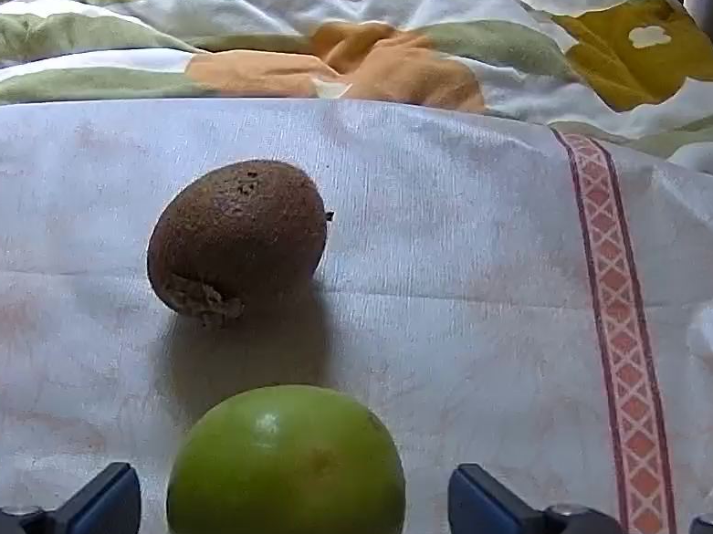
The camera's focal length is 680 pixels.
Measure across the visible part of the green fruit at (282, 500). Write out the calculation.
Real size ~ 4.5 cm
Edges: (165, 500), (405, 500)
Size in pixels = 405 - 165 = 240 px
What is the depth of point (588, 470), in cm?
17.2
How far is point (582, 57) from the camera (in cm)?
63.6
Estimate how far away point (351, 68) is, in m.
0.656
